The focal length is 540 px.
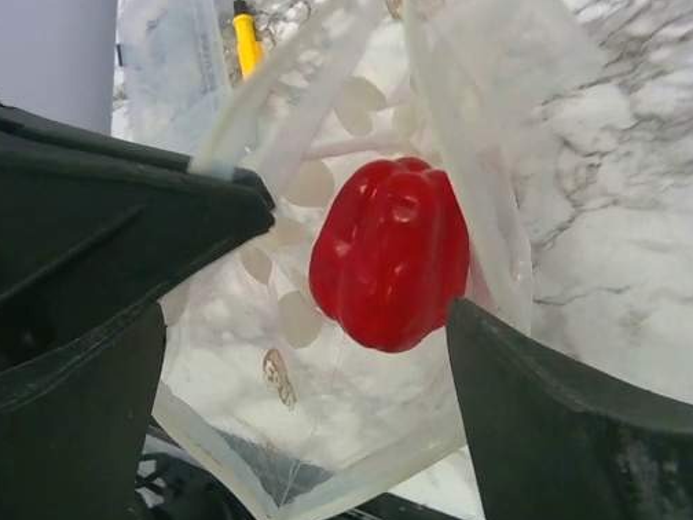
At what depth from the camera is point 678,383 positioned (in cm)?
28.8

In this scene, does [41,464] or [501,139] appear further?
[501,139]

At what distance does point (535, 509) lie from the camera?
91 millimetres

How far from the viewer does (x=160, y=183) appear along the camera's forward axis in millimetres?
141

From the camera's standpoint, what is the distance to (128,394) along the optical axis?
0.123m

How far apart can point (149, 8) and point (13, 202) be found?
0.504 metres

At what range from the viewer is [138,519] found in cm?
41.2

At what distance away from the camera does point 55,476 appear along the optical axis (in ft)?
0.296

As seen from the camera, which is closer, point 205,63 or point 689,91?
point 689,91

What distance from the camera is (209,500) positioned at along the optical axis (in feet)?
1.566

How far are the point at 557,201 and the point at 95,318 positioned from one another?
26.9 cm

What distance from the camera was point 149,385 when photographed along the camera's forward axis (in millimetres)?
137

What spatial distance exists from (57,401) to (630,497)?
3.40 inches

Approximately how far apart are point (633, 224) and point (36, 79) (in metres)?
0.640

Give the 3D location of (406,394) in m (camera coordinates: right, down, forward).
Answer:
(0.042, 0.094, 0.385)

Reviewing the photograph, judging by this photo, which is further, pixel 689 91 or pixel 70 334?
pixel 689 91

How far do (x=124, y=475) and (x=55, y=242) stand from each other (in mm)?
61

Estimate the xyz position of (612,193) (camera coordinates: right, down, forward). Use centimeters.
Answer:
(15.0, -3.8, 30.7)

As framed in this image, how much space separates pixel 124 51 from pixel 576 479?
1.950ft

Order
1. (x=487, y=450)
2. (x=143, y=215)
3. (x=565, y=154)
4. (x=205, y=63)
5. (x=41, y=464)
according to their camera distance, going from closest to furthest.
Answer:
(x=41, y=464)
(x=487, y=450)
(x=143, y=215)
(x=565, y=154)
(x=205, y=63)

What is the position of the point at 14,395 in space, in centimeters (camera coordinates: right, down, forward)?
(-5.3, 2.1, 8.3)

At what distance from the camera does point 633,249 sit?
0.301 meters

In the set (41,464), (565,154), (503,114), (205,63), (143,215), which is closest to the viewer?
(41,464)
